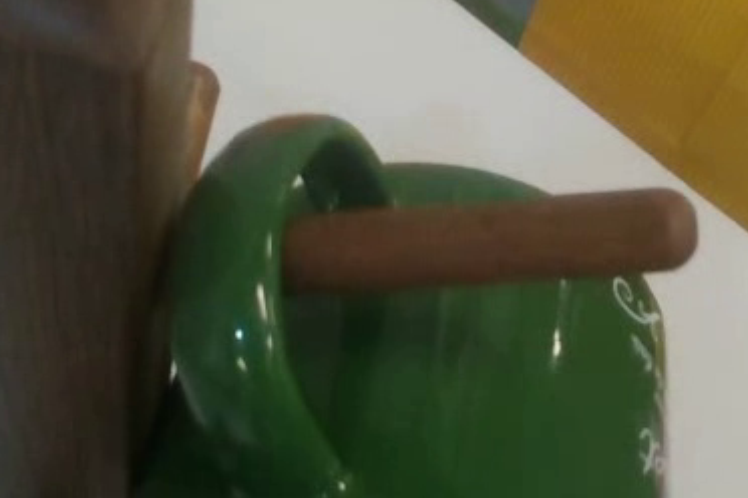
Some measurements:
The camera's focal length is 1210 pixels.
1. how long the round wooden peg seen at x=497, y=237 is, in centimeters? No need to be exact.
Approximately 5 cm
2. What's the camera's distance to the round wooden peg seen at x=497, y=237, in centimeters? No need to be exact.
Approximately 13 cm
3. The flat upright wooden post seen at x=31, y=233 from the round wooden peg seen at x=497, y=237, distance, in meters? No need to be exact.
Approximately 0.05 m
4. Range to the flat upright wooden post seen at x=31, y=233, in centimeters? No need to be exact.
Approximately 13 cm
